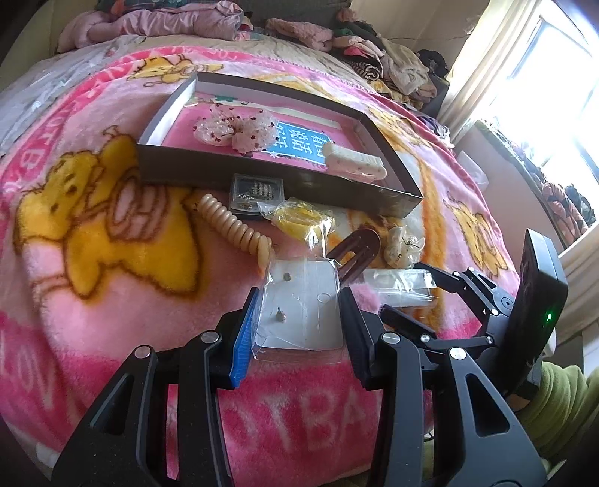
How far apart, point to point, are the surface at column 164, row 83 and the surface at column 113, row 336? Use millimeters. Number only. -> 404
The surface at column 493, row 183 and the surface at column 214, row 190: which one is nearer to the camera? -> surface at column 214, row 190
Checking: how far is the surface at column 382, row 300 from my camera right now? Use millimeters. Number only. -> 179
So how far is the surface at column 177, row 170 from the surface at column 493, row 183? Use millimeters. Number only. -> 1861
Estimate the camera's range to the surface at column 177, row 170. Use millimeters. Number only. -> 165
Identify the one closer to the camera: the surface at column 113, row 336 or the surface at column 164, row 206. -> surface at column 113, row 336
